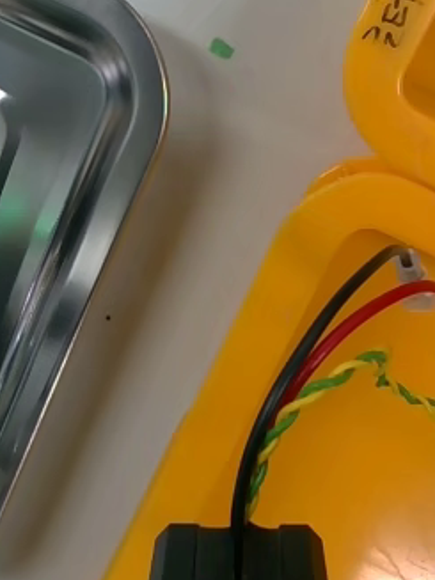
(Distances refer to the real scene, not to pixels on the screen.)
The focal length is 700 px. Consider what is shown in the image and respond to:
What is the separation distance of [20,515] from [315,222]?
21.1 cm

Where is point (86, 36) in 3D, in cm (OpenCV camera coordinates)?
(-4.5, -8.6, 23.1)

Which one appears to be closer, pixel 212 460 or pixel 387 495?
pixel 212 460

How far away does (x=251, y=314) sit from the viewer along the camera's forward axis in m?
0.193

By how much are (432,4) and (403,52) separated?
0.013 m

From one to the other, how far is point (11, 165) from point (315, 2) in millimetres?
126

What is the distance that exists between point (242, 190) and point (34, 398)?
107 millimetres

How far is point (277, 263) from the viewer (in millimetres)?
186

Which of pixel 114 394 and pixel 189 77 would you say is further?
pixel 114 394

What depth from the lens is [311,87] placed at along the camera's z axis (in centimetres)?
23.6

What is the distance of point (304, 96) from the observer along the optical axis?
23.7 centimetres

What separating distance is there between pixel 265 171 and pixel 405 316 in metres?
0.073

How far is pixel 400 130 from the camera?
0.555ft

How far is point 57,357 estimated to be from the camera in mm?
253

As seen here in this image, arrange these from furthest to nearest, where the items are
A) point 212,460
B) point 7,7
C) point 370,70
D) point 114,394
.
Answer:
point 114,394, point 7,7, point 212,460, point 370,70

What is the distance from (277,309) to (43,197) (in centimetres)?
11.7

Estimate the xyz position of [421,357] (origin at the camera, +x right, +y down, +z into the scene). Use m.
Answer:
(0.075, 0.024, 0.259)

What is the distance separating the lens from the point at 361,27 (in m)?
0.162

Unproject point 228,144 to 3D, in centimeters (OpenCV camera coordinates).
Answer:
(0.4, -5.2, 24.7)

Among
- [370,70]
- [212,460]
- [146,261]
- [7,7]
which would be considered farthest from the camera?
[146,261]

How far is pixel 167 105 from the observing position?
0.706 feet

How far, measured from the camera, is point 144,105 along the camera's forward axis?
215 mm

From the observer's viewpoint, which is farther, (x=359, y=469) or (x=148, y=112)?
(x=359, y=469)
